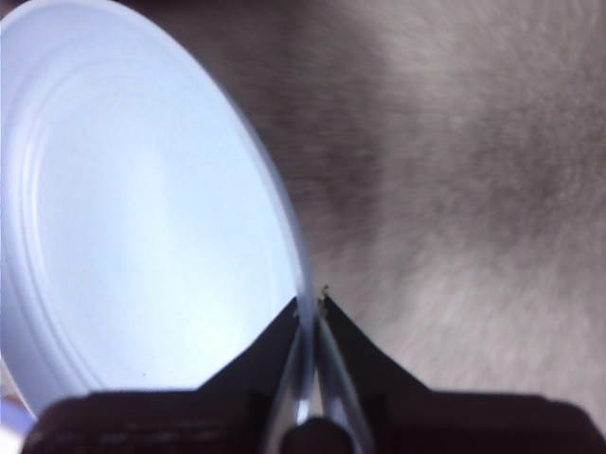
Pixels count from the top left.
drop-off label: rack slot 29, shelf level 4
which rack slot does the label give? Slot 29
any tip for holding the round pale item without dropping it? Grip the rim firmly, move slowly.
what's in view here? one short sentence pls A pale blue plate, a dark gripper at the bottom edge, and a blurry grey-brown surface behind them.
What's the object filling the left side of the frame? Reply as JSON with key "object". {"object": "plate"}
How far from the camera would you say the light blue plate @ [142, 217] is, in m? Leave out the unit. 0.174
